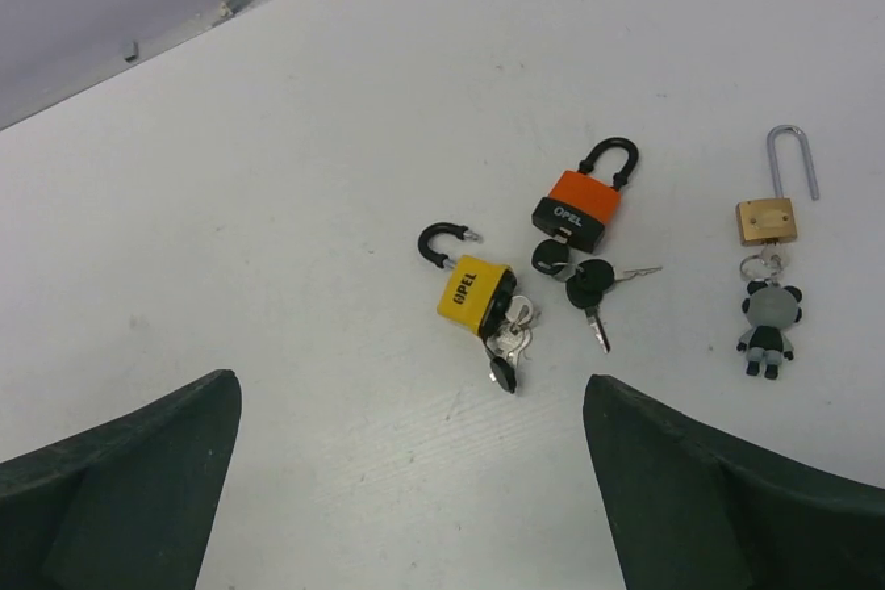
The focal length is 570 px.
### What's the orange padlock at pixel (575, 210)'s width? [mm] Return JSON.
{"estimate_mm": 41}

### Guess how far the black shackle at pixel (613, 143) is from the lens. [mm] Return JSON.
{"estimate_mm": 392}

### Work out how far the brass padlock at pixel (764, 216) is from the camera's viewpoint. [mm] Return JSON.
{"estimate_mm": 348}

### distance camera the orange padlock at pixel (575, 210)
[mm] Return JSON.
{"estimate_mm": 367}

